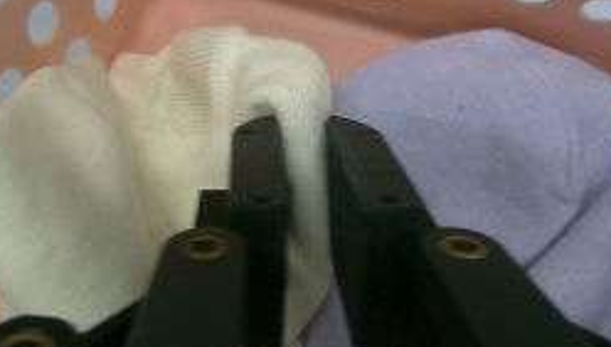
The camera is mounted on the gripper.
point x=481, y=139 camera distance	109 millimetres.
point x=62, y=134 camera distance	90 millimetres.
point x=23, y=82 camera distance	98 millimetres.
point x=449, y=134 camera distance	110 millimetres.
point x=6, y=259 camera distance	78 millimetres.
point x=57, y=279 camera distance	74 millimetres.
